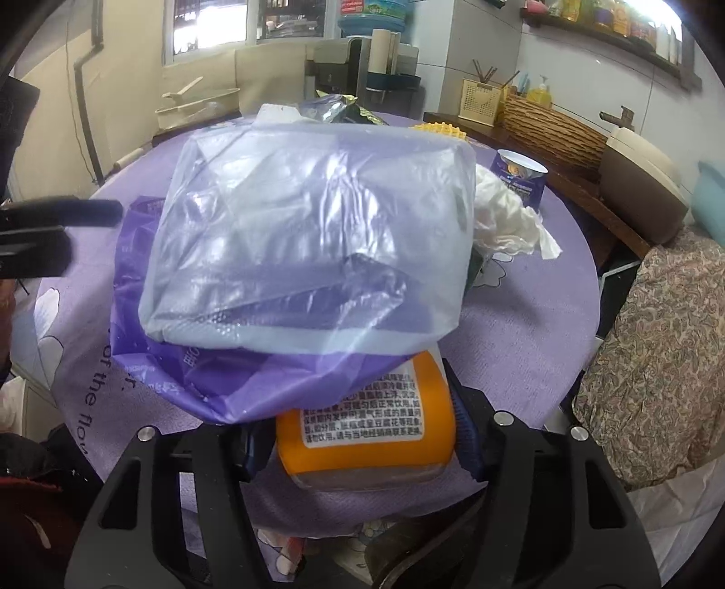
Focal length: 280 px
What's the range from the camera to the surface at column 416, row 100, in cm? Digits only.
86.2
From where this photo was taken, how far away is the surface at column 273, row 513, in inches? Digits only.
3.3
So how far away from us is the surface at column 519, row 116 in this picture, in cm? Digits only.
53.9
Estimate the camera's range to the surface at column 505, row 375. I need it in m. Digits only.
0.137
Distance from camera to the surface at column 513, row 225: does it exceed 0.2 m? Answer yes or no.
No
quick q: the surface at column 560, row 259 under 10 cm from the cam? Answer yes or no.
No
